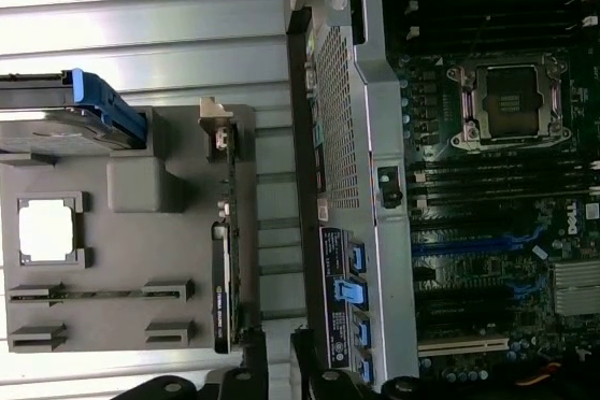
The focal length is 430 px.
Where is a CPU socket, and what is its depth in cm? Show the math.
Location: (510, 94)
Edge pixels: (461, 106), (560, 100)
Size in pixels = √((560 − 461)² + (106 − 100)²) = 99 px
True size ≈ 8.4 cm
Distance = focal length × true size ÷ size in pixels = 430 × 8.4 ÷ 99 = 36.5 cm
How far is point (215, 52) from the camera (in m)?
0.364
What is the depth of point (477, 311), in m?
0.354
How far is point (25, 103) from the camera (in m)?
0.211
